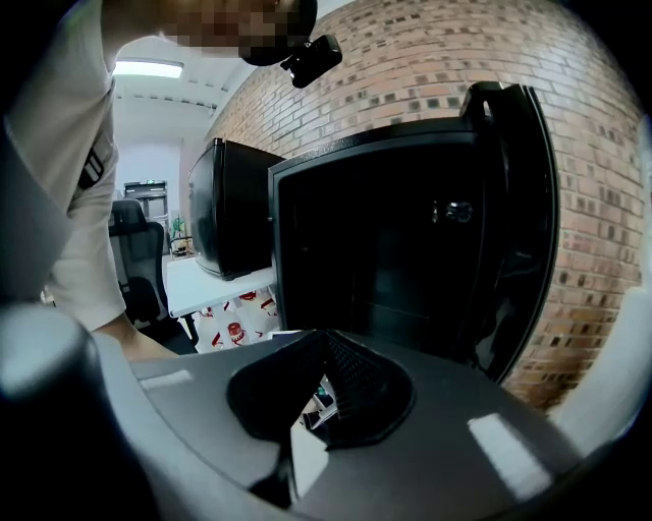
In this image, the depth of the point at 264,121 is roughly 78.7 cm.
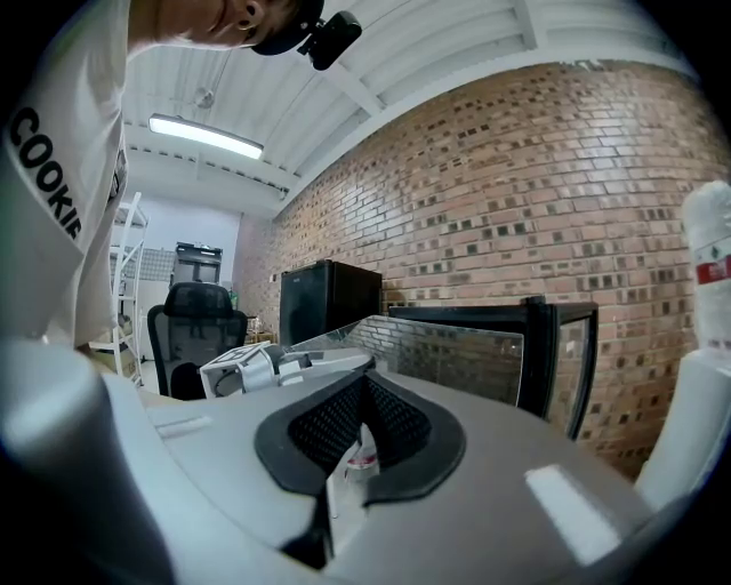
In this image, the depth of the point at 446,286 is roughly 71.8 cm.
